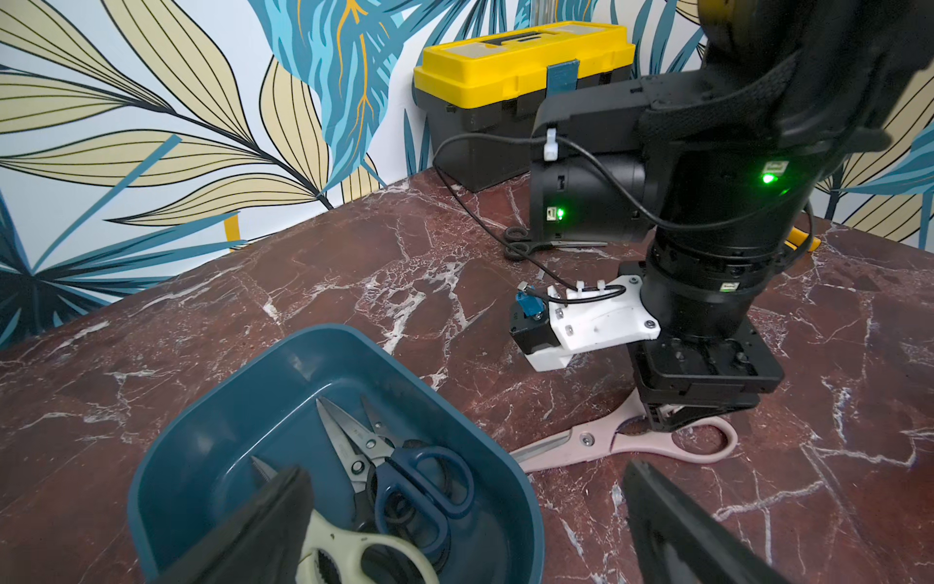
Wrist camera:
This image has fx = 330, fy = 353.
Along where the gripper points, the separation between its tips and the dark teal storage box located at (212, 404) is 0.12 m.
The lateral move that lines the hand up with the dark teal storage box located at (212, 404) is 0.19 m left.
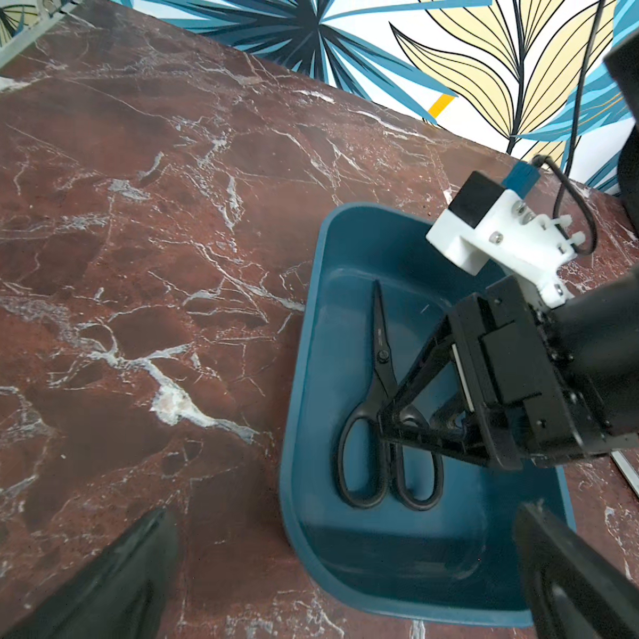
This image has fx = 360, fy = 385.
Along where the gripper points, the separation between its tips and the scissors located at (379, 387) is 0.16 m.
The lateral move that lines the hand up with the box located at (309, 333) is 0.02 m left.
